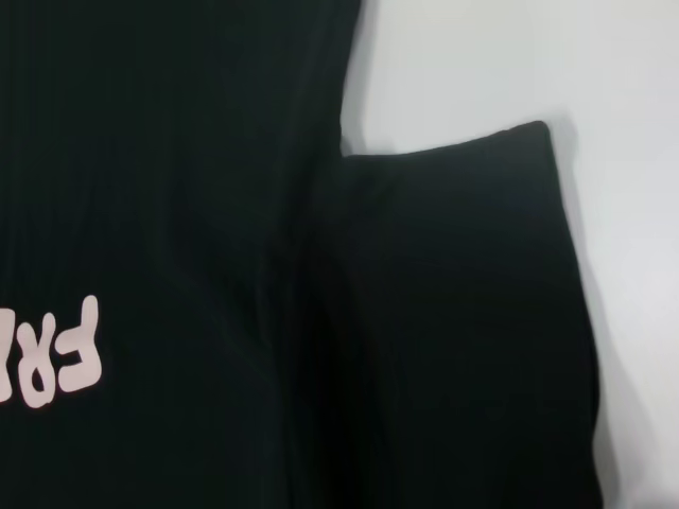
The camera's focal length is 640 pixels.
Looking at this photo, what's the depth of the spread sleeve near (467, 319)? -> roughly 0.221 m
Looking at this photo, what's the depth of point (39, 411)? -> roughly 0.347 m
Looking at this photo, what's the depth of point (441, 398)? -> roughly 0.222 m
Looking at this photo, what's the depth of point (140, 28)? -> roughly 0.356 m
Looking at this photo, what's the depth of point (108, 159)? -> roughly 0.351 m
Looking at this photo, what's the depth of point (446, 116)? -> roughly 0.241 m
